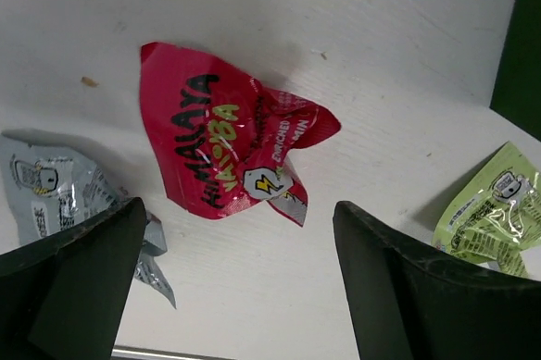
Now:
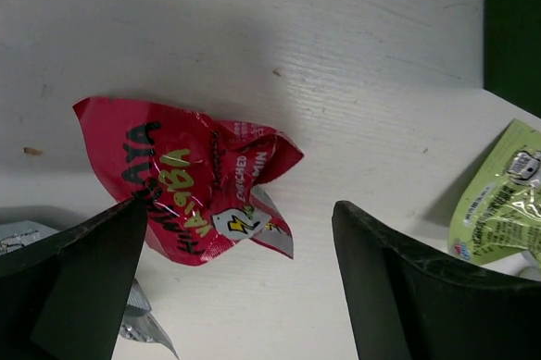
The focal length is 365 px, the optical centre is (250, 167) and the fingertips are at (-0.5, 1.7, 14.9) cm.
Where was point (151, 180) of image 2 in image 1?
[201, 126]
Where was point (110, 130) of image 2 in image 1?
[171, 74]
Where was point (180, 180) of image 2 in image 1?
[225, 132]
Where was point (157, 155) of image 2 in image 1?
[211, 105]
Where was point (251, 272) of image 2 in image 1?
[251, 240]
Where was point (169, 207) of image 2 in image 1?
[207, 157]
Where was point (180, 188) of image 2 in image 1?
[224, 139]
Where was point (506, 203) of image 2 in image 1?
[485, 216]
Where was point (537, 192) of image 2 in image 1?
[514, 210]
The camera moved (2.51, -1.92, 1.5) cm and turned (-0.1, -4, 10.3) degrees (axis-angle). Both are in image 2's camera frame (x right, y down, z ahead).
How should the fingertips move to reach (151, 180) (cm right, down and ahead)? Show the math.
Same point in image 1: (201, 126)
Lens distortion: small
Corrected for the turn = (201, 126) rotated by (0.1, 4, -10.3) degrees = (220, 133)
Parallax in x = 220 - 151 = 69 px
Pixels from centre = 220 - 250 = -30 px
Depth = (focal length · move right - pixels from centre · move ahead) / parallax = (365 · 2.51 - (-30) · 1.5) / 69 = (916.15 - (-45)) / 69 = 961.15 / 69 = 13.9 cm
Right of the camera = (x - centre x) · depth / focal length = (151 - 250) · 13.9 / 365 = -3.8 cm
Down from the camera = (y - centre y) · depth / focal length = (180 - 167) · 13.9 / 365 = 0.5 cm
From the fingertips = (right, down, depth) - fingertips = (-3.8, 0.5, 13.9) - (-0.5, 1.7, 14.9) = (-3.3, -1.2, -1.0) cm
Is that point where the fingertips would close? maybe
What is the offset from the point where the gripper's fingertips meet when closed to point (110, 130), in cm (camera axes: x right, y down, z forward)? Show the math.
Same point in image 1: (171, 74)
Lens distortion: small
Corrected for the turn = (171, 74) rotated by (0.1, 4, -10.3) degrees = (182, 88)
Parallax in x = 182 - 110 = 72 px
Pixels from centre = 182 - 250 = -68 px
Depth = (focal length · move right - pixels from centre · move ahead) / parallax = (365 · 2.51 - (-68) · 1.5) / 72 = (916.15 - (-102)) / 72 = 1018.15 / 72 = 14.1 cm
Right of the camera = (x - centre x) · depth / focal length = (110 - 250) · 14.1 / 365 = -5.4 cm
Down from the camera = (y - centre y) · depth / focal length = (130 - 167) · 14.1 / 365 = -1.4 cm
From the fingertips = (right, down, depth) - fingertips = (-5.4, -1.4, 14.1) - (-0.5, 1.7, 14.9) = (-4.9, -3.1, -0.8) cm
Is that point where the fingertips would close? no
